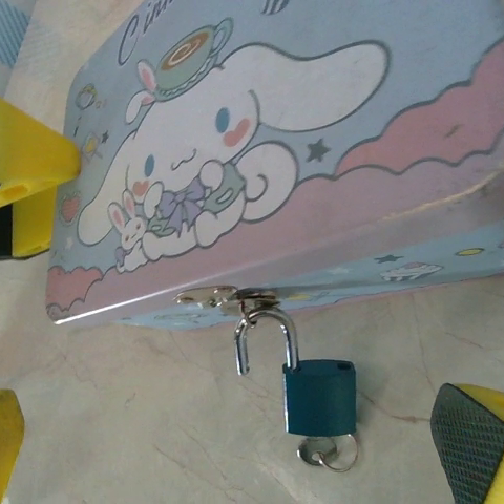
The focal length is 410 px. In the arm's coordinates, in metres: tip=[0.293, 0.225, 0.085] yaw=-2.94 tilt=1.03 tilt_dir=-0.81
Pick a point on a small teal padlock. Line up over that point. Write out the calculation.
Small teal padlock: at (320, 387)
Going straight down, the gripper lands at: (358, 407)
Error right in the image ~ -0.007 m
Error up in the image ~ 0.007 m
Image right, in the arm's axes = (cos(yaw), sin(yaw)) = (cos(-2.94), sin(-2.94)) = (-0.980, -0.200)
Image up, in the arm's axes = (-sin(yaw), cos(yaw)) = (0.200, -0.980)
Move = error right * image right + error up * image up = -0.007 * (-0.980, -0.200) + 0.007 * (0.200, -0.980) = (0.008, -0.005) m
Goal = tip + move = (0.293, 0.225) + (0.008, -0.005) = (0.301, 0.220) m
Distance to move = sqrt(0.008**2 + (-0.005)**2) = 0.009 m
Lined up before moving (within 0.02 m)? 0.009 < 0.02, so yes
